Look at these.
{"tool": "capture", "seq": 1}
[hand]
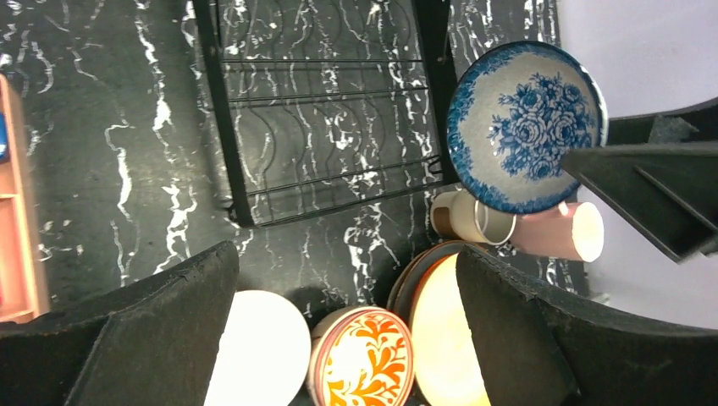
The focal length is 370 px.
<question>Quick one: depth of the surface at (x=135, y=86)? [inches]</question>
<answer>about 12.7 inches</answer>
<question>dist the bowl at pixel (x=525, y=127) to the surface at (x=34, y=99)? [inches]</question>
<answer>about 14.9 inches</answer>
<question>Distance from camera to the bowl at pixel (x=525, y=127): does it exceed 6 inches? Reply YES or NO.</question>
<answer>YES</answer>
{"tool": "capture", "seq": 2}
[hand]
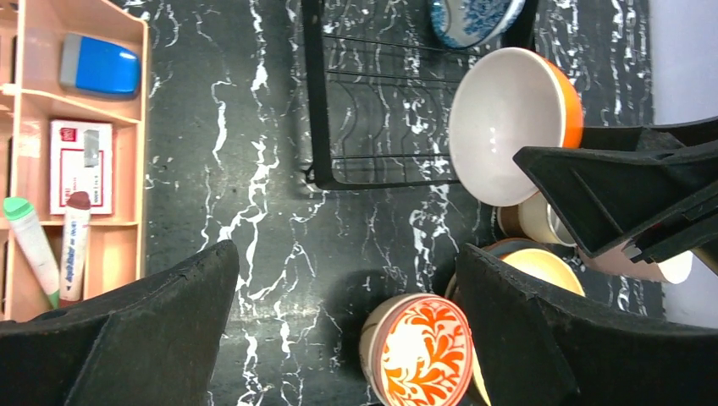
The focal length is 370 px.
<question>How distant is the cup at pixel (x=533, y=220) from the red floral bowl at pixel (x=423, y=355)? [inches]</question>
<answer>about 8.1 inches</answer>
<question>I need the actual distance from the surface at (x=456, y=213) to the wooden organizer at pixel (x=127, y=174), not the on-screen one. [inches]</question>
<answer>about 14.1 inches</answer>
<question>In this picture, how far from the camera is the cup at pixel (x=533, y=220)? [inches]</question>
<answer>about 17.1 inches</answer>
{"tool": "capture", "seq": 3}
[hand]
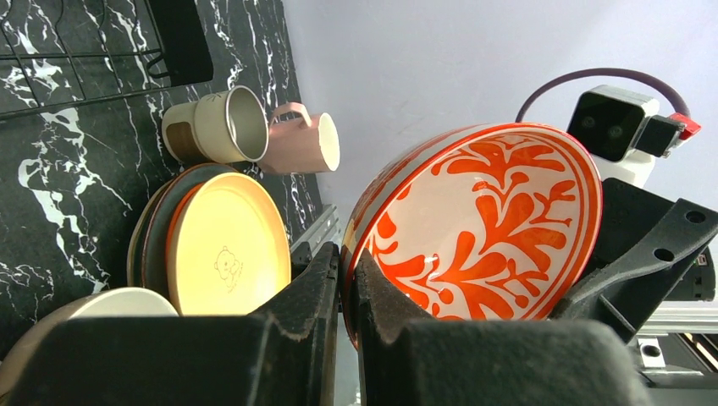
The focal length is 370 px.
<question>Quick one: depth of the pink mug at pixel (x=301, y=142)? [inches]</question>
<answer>about 19.6 inches</answer>
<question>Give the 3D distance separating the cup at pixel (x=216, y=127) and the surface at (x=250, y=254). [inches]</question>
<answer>about 6.1 inches</answer>
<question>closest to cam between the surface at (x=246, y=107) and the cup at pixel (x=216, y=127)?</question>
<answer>the cup at pixel (x=216, y=127)</answer>
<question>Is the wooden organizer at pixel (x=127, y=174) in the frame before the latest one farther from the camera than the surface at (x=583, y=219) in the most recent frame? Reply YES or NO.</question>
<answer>YES</answer>
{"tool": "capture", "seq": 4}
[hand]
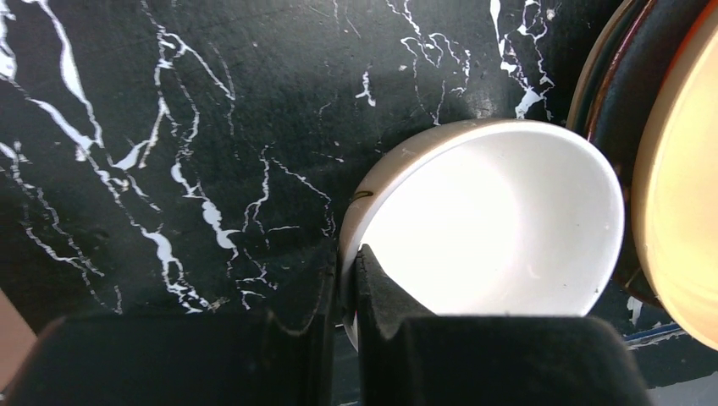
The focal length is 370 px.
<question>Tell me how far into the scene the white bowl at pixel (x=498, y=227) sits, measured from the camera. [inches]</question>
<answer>about 6.4 inches</answer>
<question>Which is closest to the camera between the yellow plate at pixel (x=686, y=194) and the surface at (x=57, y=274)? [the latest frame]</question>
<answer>the yellow plate at pixel (x=686, y=194)</answer>
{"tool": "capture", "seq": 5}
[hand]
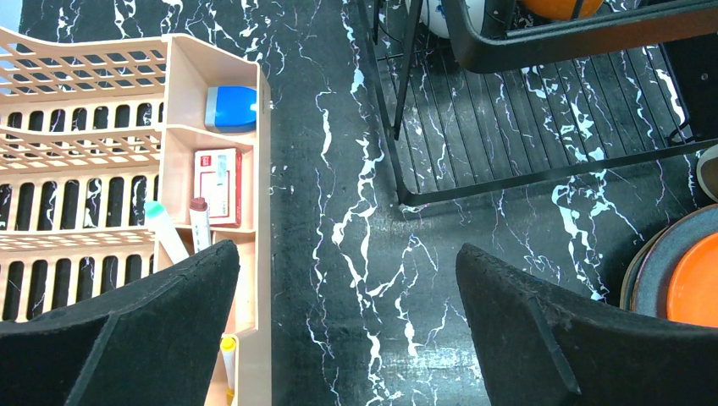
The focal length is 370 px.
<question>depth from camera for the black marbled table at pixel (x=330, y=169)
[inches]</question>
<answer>about 14.4 inches</answer>
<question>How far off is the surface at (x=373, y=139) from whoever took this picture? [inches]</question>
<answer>about 14.6 inches</answer>
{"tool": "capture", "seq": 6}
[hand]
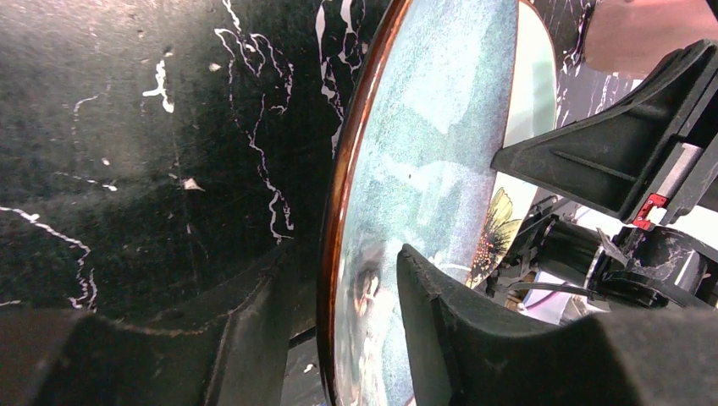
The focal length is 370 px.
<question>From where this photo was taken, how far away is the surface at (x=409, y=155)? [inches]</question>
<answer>about 6.5 inches</answer>
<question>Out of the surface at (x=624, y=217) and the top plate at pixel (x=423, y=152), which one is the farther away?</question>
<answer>the surface at (x=624, y=217)</answer>
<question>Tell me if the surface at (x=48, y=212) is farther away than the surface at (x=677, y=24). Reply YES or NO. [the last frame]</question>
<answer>NO</answer>
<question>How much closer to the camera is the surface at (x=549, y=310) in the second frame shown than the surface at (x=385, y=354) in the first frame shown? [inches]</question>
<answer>12.4 inches</answer>
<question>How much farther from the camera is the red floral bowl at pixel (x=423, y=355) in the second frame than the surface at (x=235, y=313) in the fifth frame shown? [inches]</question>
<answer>2.5 inches</answer>
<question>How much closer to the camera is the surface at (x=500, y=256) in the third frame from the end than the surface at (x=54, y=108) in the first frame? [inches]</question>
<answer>4.9 inches</answer>
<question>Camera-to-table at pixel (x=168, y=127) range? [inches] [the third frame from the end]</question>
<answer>about 6.8 inches</answer>
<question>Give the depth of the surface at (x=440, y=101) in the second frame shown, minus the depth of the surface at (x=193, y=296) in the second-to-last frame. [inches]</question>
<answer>13.9 inches</answer>
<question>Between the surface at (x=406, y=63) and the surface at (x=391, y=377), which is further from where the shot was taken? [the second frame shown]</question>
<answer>the surface at (x=406, y=63)</answer>
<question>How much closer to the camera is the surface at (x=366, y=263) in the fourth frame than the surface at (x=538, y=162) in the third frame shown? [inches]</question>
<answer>1.3 inches</answer>
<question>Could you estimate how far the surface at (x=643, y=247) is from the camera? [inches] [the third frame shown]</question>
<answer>about 7.4 inches</answer>
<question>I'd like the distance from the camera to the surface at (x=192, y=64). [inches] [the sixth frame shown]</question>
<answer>about 4.8 inches</answer>
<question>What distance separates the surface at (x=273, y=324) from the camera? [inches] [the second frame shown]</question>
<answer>about 14.2 inches</answer>
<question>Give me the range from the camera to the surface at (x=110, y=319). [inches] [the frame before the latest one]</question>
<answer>about 2.8 inches</answer>
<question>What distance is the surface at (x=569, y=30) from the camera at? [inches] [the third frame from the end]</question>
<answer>about 6.7 inches</answer>
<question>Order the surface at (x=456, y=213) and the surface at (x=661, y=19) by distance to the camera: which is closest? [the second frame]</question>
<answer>the surface at (x=456, y=213)</answer>
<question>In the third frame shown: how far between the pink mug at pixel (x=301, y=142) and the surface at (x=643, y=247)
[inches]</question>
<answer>about 15.6 inches</answer>
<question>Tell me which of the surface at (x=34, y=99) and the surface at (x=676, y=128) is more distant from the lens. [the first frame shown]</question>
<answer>the surface at (x=34, y=99)</answer>
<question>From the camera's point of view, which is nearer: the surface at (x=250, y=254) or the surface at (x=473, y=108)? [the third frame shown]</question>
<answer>the surface at (x=250, y=254)</answer>
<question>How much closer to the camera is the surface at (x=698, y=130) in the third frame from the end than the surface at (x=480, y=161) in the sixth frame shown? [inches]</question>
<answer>3.3 inches</answer>
